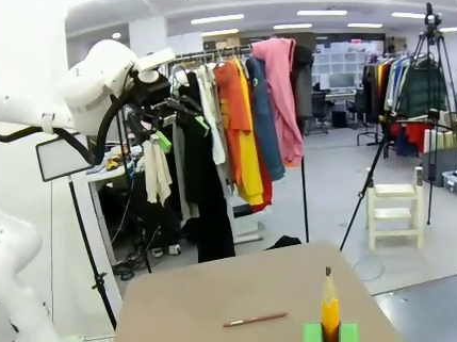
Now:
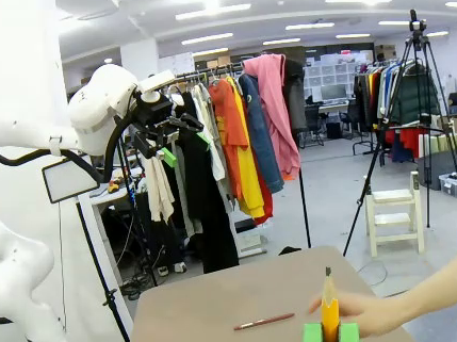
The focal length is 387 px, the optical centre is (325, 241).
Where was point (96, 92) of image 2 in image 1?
[91, 69]
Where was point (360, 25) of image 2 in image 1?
[373, 15]
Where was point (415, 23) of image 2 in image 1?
[431, 17]
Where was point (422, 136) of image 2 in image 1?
[428, 132]
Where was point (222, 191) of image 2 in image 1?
[221, 175]
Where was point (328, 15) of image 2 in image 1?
[341, 3]
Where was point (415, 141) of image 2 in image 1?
[421, 135]
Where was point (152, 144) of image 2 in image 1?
[147, 127]
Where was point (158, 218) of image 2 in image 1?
[154, 200]
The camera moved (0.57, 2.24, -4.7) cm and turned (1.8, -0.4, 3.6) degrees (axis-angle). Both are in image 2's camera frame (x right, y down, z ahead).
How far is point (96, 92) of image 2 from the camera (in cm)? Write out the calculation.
In image 1: (91, 69)
Lens distortion: too large to triangulate
Estimated depth ~ 66.4 cm
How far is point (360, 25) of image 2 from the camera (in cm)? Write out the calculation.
In image 1: (373, 15)
Lens distortion: too large to triangulate
Estimated depth ~ 564.0 cm
